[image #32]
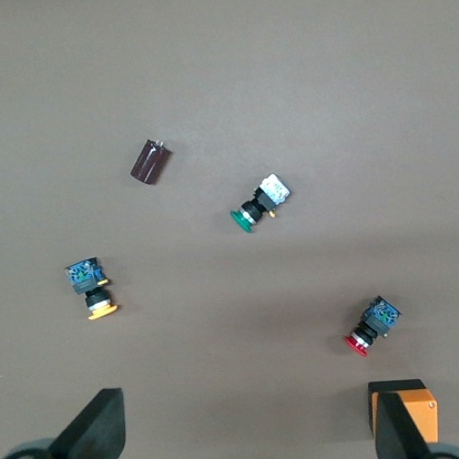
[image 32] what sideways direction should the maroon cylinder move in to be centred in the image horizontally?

right

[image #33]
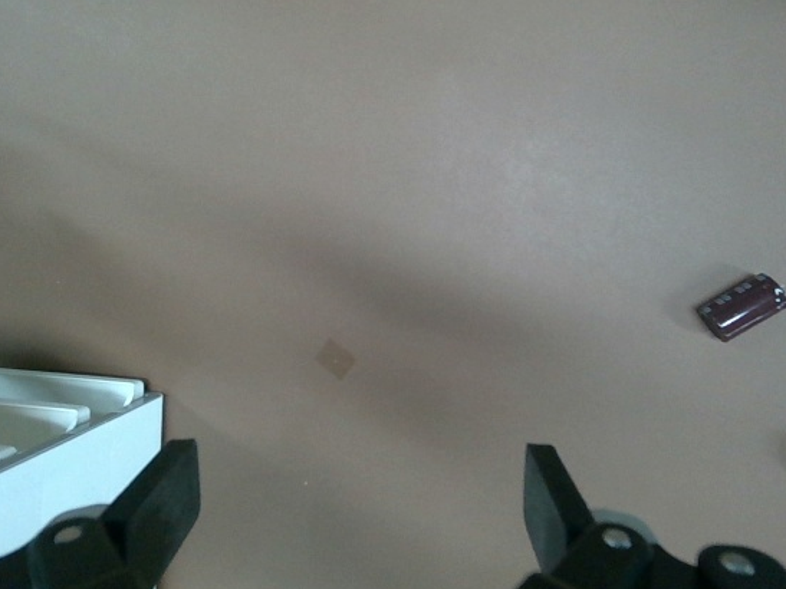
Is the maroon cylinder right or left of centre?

right

